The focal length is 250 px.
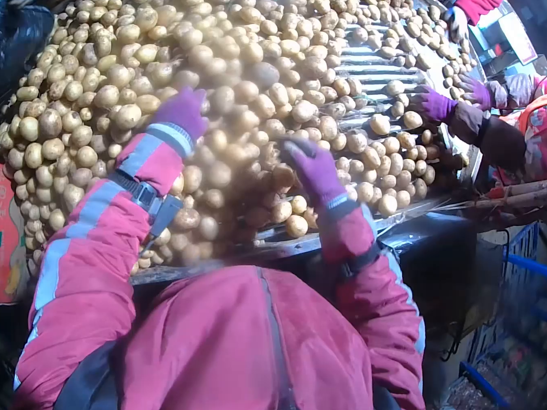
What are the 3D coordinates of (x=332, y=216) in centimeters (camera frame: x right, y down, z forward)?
(9.0, 1.7, 37.3)

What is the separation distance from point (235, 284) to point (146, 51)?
516 mm

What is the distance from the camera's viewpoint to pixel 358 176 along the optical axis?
0.556 metres

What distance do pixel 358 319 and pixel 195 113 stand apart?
430 mm

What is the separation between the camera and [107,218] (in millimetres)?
256

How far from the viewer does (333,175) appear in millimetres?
383

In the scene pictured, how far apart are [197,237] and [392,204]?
17.81 inches

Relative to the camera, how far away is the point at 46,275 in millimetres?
171

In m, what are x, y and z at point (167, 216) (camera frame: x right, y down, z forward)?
(-0.157, 0.018, 0.349)

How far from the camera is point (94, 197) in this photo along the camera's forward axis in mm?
259

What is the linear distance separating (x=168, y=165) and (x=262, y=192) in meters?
0.224

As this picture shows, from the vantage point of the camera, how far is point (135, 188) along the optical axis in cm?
30.3

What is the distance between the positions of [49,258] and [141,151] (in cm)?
18.9

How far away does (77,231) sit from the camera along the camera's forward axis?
229 mm

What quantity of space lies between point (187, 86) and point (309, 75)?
0.291 metres

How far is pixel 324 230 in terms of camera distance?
0.388 m

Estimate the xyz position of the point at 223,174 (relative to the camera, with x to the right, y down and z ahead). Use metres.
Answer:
(-0.098, -0.061, 0.487)

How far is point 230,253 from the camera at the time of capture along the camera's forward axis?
0.534m
